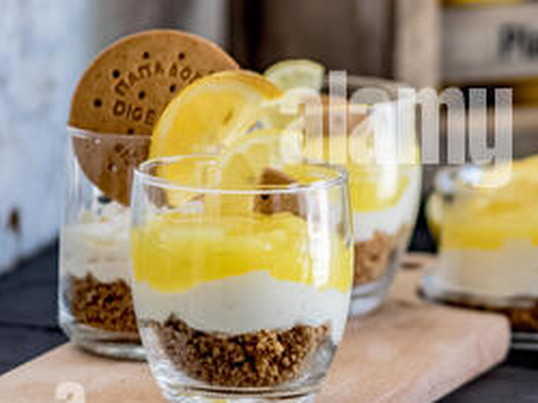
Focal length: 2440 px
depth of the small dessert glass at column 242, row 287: 845 mm
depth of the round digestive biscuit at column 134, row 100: 936 mm
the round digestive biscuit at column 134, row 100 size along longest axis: 65 mm
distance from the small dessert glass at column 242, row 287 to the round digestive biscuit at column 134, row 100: 123 mm
